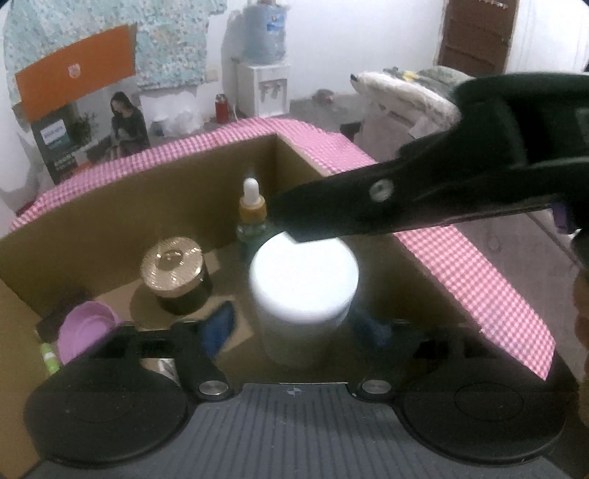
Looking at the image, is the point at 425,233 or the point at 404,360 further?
the point at 425,233

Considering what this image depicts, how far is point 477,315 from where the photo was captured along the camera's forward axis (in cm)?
23.2

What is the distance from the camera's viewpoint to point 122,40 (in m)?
0.591

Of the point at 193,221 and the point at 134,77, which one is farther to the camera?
the point at 134,77

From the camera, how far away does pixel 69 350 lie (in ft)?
0.549

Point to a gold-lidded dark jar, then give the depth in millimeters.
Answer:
(175,273), 206 millimeters

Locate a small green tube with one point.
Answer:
(50, 359)

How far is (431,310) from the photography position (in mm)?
129

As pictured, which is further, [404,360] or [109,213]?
[109,213]

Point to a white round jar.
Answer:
[303,284]

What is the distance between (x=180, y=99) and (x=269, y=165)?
1.577m

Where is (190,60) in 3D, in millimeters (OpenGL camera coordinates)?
(-630, 1073, -1287)

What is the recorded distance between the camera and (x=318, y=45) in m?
1.607

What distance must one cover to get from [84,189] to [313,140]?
0.370m

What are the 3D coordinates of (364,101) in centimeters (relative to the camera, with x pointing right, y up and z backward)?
(17.9, 37.6, -65.5)

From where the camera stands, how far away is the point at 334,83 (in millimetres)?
1905

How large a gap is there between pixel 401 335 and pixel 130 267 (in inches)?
9.75

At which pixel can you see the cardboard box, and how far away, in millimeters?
(147, 206), 210 millimeters

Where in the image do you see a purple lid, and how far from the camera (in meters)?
(87,332), 0.189 meters

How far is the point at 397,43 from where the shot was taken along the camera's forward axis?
1.895m

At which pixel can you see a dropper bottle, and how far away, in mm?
[252,214], 208 mm

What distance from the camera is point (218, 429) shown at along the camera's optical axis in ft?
0.154

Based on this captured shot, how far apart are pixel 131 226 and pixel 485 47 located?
10.243 feet
